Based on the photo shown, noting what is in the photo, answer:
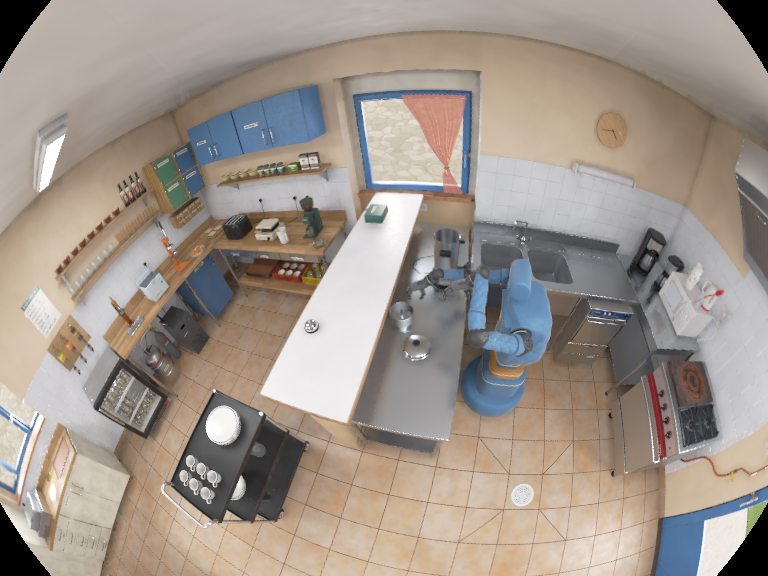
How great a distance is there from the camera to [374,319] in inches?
54.99

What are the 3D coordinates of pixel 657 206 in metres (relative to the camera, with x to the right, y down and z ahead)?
(2.589, -0.771, 1.457)

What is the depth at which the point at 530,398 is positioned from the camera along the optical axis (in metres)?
1.98

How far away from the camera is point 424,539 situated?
1290 millimetres

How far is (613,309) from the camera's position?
61.12 inches

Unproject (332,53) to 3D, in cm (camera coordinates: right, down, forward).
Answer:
(-40.6, -184.7, 148.5)

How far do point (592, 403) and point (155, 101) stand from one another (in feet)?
14.81

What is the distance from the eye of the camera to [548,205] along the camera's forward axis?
6.389 feet

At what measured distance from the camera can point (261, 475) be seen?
1315 mm

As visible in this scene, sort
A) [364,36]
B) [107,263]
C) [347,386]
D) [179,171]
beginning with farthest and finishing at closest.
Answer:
[179,171] > [107,263] > [364,36] > [347,386]

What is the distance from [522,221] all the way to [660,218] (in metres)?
1.63

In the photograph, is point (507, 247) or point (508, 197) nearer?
point (508, 197)

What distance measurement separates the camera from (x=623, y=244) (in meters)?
1.88

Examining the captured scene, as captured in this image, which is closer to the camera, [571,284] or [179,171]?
[571,284]

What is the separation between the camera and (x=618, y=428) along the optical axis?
1387 millimetres

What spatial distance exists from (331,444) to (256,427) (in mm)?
882

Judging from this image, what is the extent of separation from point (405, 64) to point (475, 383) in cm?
255.6

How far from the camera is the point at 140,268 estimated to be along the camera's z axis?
2141mm

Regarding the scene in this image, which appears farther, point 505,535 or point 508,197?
point 508,197

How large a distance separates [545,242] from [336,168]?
6.821 ft

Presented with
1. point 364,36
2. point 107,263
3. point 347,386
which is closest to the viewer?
point 347,386

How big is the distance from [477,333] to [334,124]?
2.01 metres

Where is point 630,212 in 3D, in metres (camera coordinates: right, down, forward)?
(2.300, -0.704, 1.641)
